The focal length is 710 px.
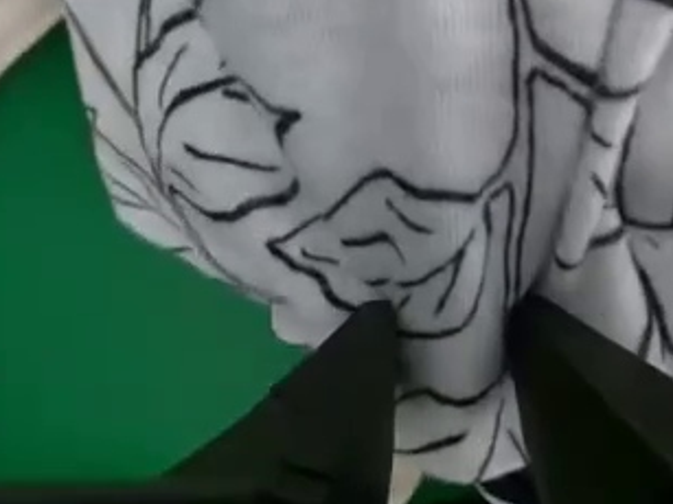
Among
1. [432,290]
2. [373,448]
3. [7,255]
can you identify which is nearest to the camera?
[373,448]

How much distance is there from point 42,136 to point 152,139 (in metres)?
0.051

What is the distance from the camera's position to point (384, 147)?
0.301 ft

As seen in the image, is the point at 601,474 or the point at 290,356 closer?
the point at 601,474

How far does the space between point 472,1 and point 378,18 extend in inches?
0.45

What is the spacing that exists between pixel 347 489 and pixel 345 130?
0.161 ft

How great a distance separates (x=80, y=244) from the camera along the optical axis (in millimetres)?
161

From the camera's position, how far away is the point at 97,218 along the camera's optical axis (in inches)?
6.29

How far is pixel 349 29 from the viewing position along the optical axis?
0.086 metres

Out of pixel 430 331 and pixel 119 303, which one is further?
pixel 119 303

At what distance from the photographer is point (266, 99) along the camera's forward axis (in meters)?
0.096

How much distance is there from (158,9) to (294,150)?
2.8 cm

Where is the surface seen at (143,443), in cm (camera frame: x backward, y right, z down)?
(-18.7, -4.9, 4.9)

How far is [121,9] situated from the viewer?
10.5 centimetres

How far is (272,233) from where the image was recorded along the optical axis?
107 millimetres

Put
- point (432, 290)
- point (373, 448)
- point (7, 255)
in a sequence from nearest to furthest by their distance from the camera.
point (373, 448), point (432, 290), point (7, 255)

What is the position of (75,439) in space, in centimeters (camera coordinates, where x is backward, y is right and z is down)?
(-18.1, -6.3, 4.6)

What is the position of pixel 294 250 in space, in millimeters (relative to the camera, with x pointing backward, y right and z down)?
(-107, -6, 0)

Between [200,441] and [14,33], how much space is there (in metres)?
0.109

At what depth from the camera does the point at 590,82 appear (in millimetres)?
83

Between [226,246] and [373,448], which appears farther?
[226,246]

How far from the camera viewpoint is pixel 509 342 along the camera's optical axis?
0.104 metres
